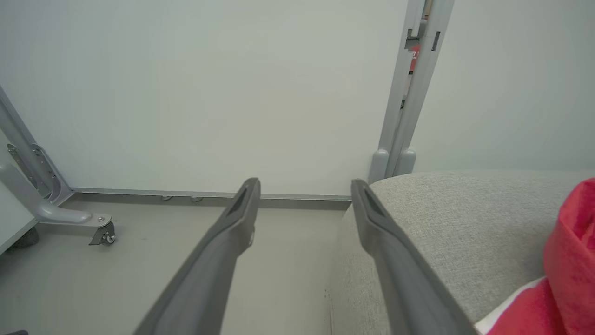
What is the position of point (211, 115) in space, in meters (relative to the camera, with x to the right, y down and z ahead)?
(-0.202, -0.122, 0.540)

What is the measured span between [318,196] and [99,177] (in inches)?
25.76

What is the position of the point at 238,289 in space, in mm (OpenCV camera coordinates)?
(-133, 280, 518)

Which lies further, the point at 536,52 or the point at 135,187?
the point at 135,187

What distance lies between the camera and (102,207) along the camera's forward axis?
28.92 inches

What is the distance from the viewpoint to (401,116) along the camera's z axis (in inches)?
20.70

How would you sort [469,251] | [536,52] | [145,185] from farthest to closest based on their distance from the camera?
[145,185], [536,52], [469,251]

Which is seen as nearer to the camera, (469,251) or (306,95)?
(469,251)

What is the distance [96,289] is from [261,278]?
39.1cm

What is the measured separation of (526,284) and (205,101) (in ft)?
1.888

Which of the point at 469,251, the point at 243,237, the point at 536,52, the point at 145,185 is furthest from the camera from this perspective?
the point at 145,185

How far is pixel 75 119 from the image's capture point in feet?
1.833

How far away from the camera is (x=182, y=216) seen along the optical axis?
0.704 metres

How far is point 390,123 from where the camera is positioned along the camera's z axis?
532 mm

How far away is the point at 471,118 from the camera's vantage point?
510 mm

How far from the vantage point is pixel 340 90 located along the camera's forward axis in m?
0.494

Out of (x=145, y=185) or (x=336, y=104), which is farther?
(x=145, y=185)

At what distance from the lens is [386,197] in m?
0.291

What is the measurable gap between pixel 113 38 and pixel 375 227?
2.025ft

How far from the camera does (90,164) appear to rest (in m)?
0.640

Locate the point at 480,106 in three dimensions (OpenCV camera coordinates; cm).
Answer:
(40.9, -13.3, 49.4)

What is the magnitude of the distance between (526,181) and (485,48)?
1.006ft

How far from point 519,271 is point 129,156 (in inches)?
30.80
